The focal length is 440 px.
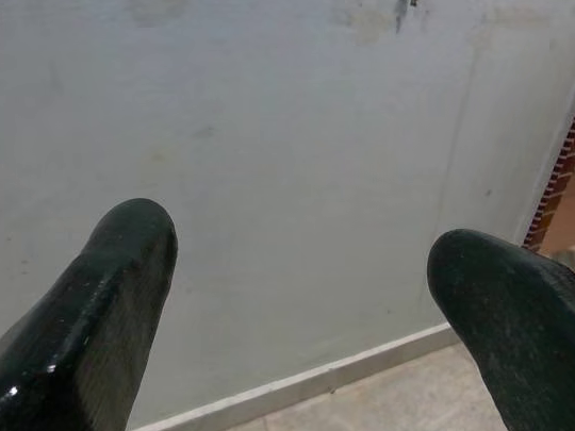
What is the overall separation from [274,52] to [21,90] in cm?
31.2

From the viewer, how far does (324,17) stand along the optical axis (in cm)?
59.4

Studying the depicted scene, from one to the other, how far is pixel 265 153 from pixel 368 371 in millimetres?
681

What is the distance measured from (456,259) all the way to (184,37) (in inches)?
20.24

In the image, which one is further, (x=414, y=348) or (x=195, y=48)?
(x=414, y=348)

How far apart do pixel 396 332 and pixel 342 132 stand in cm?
58.8

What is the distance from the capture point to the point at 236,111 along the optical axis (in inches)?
23.79

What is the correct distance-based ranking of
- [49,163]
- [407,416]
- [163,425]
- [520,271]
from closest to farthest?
1. [520,271]
2. [49,163]
3. [163,425]
4. [407,416]

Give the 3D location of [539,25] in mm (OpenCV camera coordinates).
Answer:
(463, -351, 798)

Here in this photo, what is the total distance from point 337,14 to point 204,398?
2.479ft

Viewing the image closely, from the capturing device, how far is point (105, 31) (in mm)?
485

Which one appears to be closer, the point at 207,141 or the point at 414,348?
the point at 207,141

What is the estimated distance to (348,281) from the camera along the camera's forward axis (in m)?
0.892

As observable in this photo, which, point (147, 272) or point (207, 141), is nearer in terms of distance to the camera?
point (147, 272)

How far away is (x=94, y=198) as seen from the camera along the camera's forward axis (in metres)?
0.576

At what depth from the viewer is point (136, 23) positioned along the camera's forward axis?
0.495m

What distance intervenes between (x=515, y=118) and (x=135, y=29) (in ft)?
2.446

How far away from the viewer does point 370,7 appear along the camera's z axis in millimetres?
617

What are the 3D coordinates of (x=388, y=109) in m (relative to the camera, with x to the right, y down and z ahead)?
(0.167, -0.179, 0.727)

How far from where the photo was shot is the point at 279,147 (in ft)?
2.178

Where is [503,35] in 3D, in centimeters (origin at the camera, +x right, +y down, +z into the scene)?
(38.2, -32.0, 76.9)

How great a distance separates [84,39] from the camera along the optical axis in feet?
1.574

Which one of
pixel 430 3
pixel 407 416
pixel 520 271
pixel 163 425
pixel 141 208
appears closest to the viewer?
pixel 520 271
